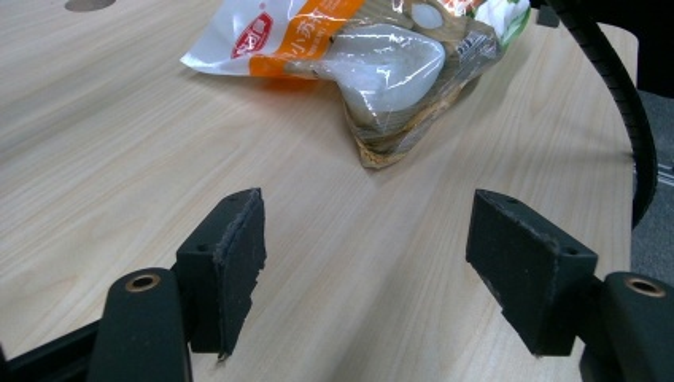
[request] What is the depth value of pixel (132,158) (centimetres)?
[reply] Close to 22.1 centimetres.
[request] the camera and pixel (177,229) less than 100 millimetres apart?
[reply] No.
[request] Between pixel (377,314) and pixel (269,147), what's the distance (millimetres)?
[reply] They're about 128 millimetres apart.
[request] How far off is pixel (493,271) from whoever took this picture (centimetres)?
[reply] Approximately 9.2 centimetres.
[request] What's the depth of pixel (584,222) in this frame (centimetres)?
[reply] Maybe 19.6 centimetres.
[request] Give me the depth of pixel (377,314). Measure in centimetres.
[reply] Depth: 16.1 centimetres.
